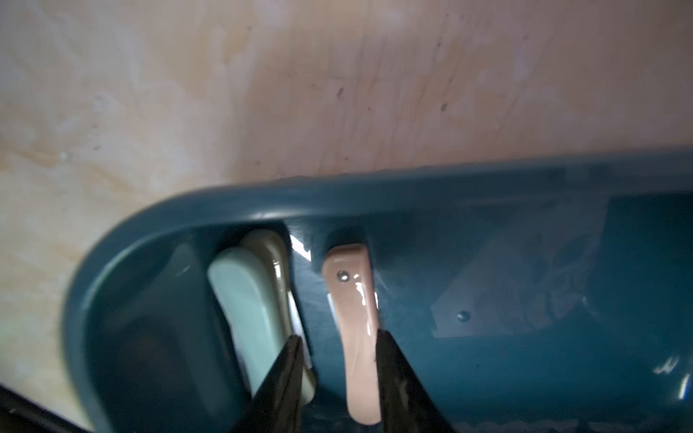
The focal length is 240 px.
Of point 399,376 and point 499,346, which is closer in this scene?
point 399,376

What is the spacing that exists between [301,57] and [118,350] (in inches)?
4.19

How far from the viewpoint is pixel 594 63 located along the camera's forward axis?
0.088 meters

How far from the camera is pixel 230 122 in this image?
0.339ft

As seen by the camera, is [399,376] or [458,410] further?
[458,410]

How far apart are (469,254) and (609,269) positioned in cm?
6.2

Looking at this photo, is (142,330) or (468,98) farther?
(468,98)

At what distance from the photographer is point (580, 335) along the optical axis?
0.395ft

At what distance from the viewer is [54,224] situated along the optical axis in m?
0.124

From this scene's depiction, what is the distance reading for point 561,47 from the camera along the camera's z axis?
87 millimetres

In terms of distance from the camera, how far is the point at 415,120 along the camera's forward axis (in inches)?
3.86

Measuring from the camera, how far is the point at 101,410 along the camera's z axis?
0.209ft

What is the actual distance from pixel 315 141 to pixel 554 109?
0.094 metres

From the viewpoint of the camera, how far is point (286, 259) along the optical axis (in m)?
0.112

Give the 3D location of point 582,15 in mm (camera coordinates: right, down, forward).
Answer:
(84, -64, 84)

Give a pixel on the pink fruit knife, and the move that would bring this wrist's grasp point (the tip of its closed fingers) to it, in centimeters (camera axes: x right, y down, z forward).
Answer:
(354, 318), offset (0.6, -0.6, 1.5)

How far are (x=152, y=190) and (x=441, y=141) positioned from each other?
0.133 m

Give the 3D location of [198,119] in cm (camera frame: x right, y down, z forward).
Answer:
(-6.1, -3.7, 10.4)
